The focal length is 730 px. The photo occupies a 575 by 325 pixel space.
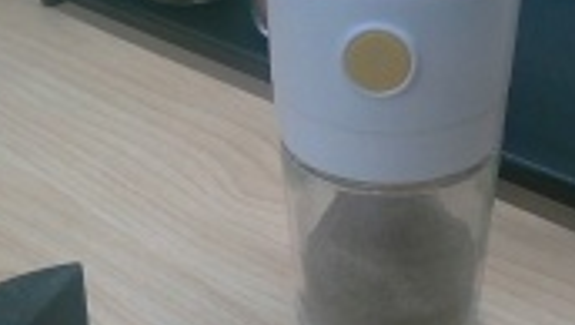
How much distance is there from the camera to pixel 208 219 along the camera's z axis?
31.6 cm

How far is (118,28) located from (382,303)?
0.327 meters

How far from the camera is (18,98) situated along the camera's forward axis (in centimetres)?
41.5

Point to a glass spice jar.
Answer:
(389, 128)

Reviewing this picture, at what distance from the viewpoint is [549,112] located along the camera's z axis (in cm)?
35.2

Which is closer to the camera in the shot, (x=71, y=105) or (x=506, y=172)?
(x=506, y=172)

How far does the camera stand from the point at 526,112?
1.162ft

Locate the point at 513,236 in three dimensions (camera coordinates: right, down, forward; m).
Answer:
(0.093, 0.030, 0.291)

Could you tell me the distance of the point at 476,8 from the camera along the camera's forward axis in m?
0.161

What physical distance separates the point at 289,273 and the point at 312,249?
0.238 ft

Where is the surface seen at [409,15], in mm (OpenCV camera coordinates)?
(27, -31, 160)

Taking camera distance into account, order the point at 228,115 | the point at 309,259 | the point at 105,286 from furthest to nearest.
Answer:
1. the point at 228,115
2. the point at 105,286
3. the point at 309,259

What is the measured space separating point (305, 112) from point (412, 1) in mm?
40

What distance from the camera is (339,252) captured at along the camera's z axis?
0.206 meters

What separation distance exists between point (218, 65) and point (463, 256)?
0.840ft

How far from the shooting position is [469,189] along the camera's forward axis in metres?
0.192

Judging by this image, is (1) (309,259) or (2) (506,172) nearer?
(1) (309,259)

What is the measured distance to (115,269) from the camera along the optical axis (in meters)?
0.293
